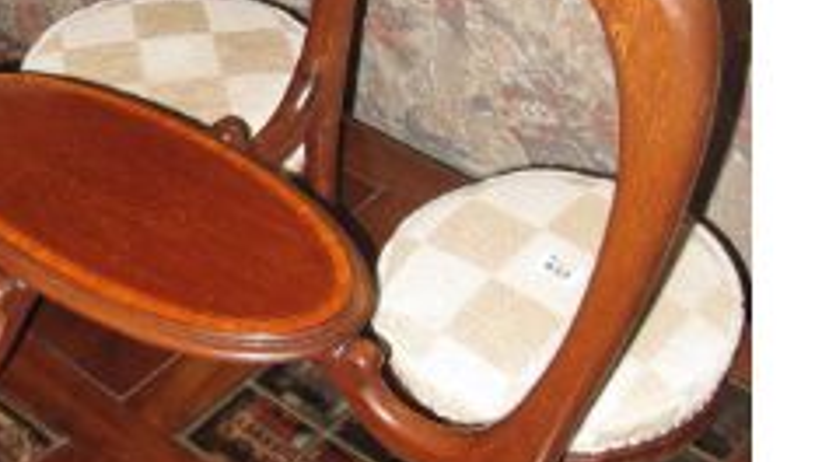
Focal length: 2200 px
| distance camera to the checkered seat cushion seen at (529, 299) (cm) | 177.2 |
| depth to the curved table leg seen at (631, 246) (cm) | 151.8 |
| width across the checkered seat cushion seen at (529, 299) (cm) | 29.2 |
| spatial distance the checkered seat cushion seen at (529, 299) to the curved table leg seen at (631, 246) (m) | 0.262 |
